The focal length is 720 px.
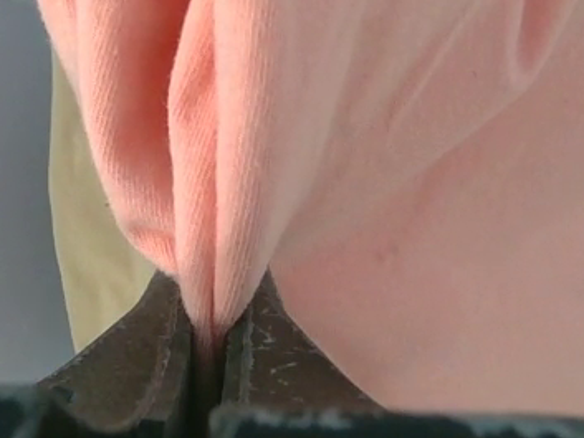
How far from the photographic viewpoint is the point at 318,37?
0.361 feet

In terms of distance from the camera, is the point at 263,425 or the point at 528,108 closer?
the point at 263,425

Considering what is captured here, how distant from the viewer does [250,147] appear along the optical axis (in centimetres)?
10.2

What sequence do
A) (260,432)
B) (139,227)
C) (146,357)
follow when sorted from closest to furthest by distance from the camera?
(260,432), (146,357), (139,227)

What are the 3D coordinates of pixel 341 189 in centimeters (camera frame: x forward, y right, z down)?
(14.9, 1.0, -0.6)

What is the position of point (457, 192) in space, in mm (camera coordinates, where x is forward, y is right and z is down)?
(192, 44, -7)

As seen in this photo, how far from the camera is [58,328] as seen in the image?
49.6 cm

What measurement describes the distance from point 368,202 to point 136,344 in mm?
82

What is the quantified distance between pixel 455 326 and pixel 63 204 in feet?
0.870

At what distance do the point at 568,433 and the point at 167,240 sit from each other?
87 mm

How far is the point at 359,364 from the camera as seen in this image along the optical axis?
6.86 inches

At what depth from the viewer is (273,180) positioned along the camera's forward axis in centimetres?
10.6

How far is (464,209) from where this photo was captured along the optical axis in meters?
0.195

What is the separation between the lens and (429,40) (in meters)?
0.151

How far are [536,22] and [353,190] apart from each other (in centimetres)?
7.2

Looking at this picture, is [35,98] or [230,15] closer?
[230,15]

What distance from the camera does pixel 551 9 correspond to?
0.183m

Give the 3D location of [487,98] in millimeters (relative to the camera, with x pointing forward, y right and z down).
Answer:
(171, 46, -29)

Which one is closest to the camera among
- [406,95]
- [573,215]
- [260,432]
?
[260,432]

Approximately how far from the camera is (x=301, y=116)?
0.361ft

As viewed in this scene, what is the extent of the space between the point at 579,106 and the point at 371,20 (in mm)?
107
